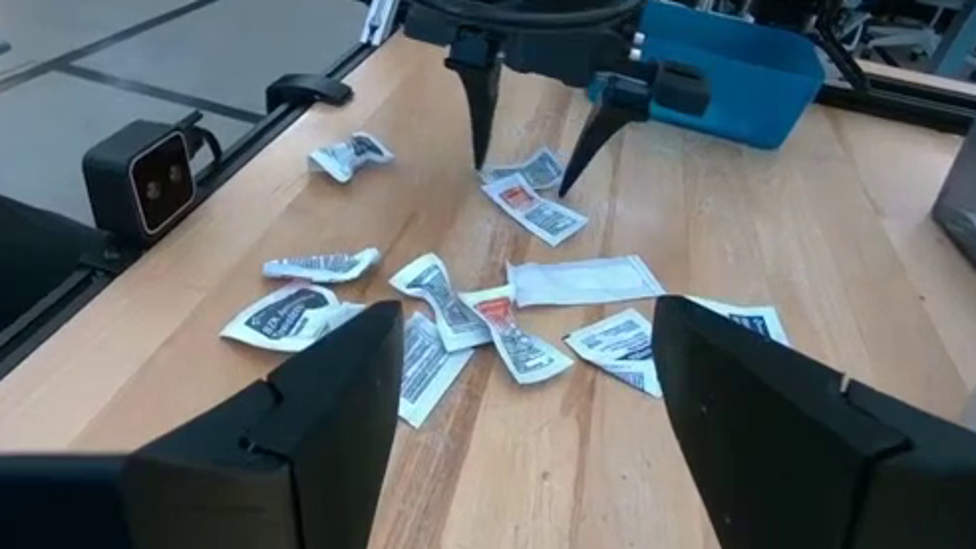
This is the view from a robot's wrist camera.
What is the forward (approach-axis) distance from the jaw tips to the small white packet @ (x=338, y=158)?
a) 11.6 in b) 5.5 in
a)
left or right of the jaws: the small white packet @ (x=338, y=158)
a) right b) left
b)
